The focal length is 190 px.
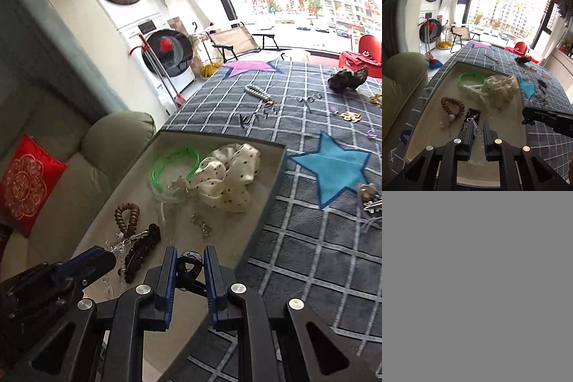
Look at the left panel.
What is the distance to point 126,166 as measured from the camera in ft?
1.817

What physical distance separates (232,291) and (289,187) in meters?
0.168

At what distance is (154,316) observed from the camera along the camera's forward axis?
0.063 m

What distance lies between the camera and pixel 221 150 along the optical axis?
0.799ft

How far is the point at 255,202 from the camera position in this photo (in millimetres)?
206

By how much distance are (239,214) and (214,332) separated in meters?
0.128

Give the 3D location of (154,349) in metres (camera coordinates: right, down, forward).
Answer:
(-0.038, 0.165, 0.149)

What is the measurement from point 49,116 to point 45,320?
1103 millimetres

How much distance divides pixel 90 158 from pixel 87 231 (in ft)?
1.575

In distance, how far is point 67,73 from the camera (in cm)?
65.1

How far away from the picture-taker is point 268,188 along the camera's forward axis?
0.209 m

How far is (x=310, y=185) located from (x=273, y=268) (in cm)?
10.6

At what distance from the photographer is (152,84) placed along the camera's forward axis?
1128 millimetres

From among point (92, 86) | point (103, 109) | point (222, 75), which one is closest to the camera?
point (222, 75)

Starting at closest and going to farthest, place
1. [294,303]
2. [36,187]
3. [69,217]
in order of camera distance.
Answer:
[294,303] < [69,217] < [36,187]

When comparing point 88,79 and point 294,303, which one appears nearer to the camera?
point 294,303

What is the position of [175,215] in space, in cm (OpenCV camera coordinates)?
(-2.0, 3.0, 23.6)

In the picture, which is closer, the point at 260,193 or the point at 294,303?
the point at 294,303

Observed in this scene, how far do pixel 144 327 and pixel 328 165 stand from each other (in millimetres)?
253

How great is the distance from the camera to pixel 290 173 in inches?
8.39

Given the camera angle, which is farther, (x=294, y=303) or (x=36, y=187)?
(x=36, y=187)

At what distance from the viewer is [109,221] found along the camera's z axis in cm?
27.0

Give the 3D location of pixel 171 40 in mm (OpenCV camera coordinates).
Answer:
(-161, -1344, 1315)
